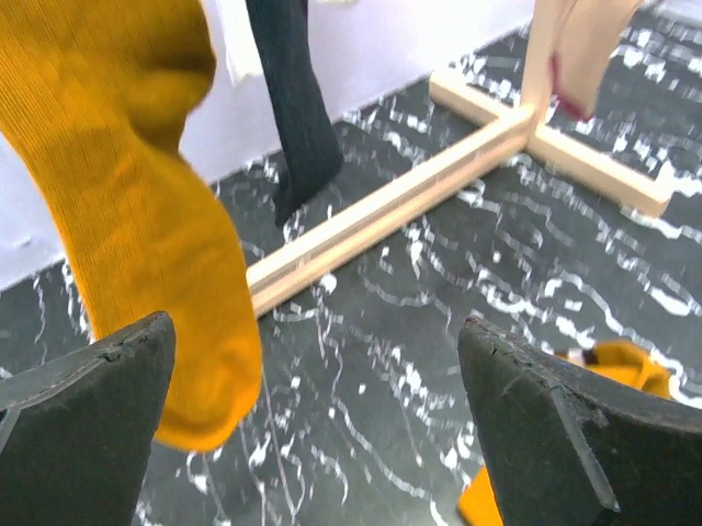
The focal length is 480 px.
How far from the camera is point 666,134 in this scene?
458mm

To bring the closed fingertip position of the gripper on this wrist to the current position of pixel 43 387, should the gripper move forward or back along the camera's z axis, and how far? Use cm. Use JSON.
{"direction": "back", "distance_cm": 6.7}

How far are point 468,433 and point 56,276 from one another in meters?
0.40

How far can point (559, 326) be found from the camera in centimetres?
34.7

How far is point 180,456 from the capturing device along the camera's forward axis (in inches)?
12.55

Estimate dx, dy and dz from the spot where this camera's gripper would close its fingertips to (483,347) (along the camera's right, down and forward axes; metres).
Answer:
(0.047, 0.004, -0.019)

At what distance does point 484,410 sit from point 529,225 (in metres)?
0.31

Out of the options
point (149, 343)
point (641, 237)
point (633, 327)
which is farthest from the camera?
point (641, 237)

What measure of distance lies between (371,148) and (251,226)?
0.502ft

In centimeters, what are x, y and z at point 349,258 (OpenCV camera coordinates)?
(-0.2, -0.4, 40.7)

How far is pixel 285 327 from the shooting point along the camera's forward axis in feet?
1.23

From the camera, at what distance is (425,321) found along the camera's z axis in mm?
363

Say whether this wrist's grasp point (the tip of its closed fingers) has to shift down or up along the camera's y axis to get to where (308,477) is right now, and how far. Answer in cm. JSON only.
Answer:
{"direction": "down", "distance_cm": 11.8}

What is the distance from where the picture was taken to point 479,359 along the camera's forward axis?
0.13m

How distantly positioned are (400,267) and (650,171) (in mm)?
240

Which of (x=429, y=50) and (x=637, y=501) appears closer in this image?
(x=637, y=501)

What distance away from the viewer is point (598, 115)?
0.49 meters

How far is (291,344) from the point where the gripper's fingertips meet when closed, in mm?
223

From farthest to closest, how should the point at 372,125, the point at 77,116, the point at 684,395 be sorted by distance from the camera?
the point at 372,125, the point at 684,395, the point at 77,116

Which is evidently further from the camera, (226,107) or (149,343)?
(226,107)

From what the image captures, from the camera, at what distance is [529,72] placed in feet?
1.37

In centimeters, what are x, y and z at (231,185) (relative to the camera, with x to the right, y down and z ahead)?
(-12.6, -8.1, 49.5)

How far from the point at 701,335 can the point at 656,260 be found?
0.218 feet

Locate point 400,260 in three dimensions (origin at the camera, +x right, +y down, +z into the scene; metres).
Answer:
(0.041, -0.002, 0.404)

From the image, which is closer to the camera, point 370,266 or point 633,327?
point 633,327

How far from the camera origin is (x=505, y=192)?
43.8cm

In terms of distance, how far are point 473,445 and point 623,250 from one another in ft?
0.66
